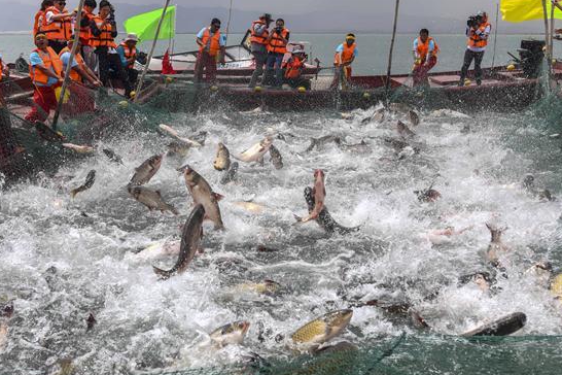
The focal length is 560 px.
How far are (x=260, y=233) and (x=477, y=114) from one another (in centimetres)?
1125

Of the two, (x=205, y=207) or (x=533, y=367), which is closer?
(x=533, y=367)

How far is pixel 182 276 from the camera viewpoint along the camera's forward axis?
612cm

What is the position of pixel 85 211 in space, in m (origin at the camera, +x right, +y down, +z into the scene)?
(-2.92, 0.36, 8.08)

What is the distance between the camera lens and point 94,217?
792 cm

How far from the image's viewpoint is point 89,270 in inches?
247

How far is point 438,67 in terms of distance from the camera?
174 feet

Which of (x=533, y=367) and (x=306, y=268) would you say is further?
(x=306, y=268)

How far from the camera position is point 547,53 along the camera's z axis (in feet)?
48.0

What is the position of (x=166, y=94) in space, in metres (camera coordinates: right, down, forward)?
(-2.96, -2.40, 14.19)

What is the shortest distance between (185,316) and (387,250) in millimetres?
2953

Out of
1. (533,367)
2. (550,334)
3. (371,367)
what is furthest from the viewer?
(550,334)

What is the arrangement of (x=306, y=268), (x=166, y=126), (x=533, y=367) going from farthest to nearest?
(x=166, y=126) → (x=306, y=268) → (x=533, y=367)

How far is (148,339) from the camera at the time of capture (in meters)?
4.97

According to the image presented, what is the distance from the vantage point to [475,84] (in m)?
17.6

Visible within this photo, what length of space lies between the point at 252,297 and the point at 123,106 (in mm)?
6376

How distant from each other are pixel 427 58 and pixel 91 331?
59.6ft

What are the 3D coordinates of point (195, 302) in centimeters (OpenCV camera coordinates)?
(-88, 117, 564)

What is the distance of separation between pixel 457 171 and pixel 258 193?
13.1ft

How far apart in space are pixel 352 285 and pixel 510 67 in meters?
17.8

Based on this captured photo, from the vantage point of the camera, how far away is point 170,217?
811cm

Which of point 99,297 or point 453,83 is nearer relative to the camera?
point 99,297

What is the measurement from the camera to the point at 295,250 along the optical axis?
7210mm
